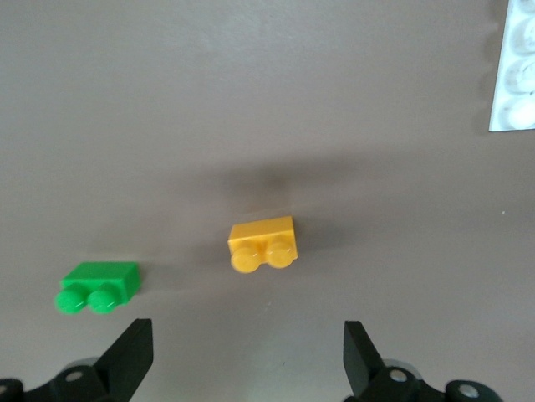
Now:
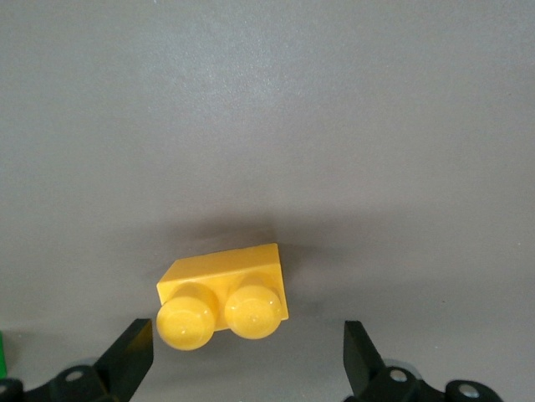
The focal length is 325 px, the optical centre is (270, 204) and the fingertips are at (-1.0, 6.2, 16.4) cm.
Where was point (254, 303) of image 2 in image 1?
[280, 251]
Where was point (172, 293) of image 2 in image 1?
[237, 246]
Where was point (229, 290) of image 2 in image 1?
[267, 243]
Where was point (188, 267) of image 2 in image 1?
[242, 231]
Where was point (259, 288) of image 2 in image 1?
[282, 243]
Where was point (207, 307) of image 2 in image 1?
[256, 252]
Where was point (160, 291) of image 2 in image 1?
[230, 245]
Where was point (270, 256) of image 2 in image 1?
[288, 225]
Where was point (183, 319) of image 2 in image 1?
[243, 259]
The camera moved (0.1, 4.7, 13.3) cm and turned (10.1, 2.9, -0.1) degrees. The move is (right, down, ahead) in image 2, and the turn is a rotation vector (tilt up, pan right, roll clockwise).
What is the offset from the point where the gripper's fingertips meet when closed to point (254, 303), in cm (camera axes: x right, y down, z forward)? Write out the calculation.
In image 1: (280, 251)
Lens distortion: small
Without the rotation = (280, 251) rotated by (-10.1, -2.9, 0.1) degrees = (263, 312)
Parallax in x = 263 - 254 = 9 px, too small to triangulate
Depth by eye ≈ 14.7 cm
Right of the camera = (x - centre x) · depth / focal length = (254 - 270) · 14.7 / 325 = -0.7 cm
Down from the camera = (y - centre y) · depth / focal length = (303 - 204) · 14.7 / 325 = 4.5 cm
From the fingertips = (right, down, depth) - fingertips = (-0.7, 4.5, 14.7) - (-1.0, 6.2, 16.4) = (0.3, -1.7, -1.7) cm
Is that point where the fingertips would close? no
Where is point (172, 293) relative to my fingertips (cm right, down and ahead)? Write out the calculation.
In image 1: (237, 246)
Lens distortion: small
Without the rotation = (237, 246) rotated by (-10.1, -2.9, 0.1) degrees = (218, 307)
Parallax in x = 218 - 172 = 46 px
Pixels from centre = 218 - 270 = -52 px
Depth = (focal length · move right - pixels from centre · move ahead) / parallax = (325 · 0.1 - (-52) · 13.3) / 46 = (32.5 - (-691.6)) / 46 = 724.1 / 46 = 15.7 cm
Right of the camera = (x - centre x) · depth / focal length = (172 - 270) · 15.7 / 325 = -4.7 cm
Down from the camera = (y - centre y) · depth / focal length = (293 - 204) · 15.7 / 325 = 4.3 cm
From the fingertips = (right, down, depth) - fingertips = (-4.7, 4.3, 15.7) - (-1.0, 6.2, 16.4) = (-3.7, -1.9, -0.7) cm
Is that point where the fingertips would close? no
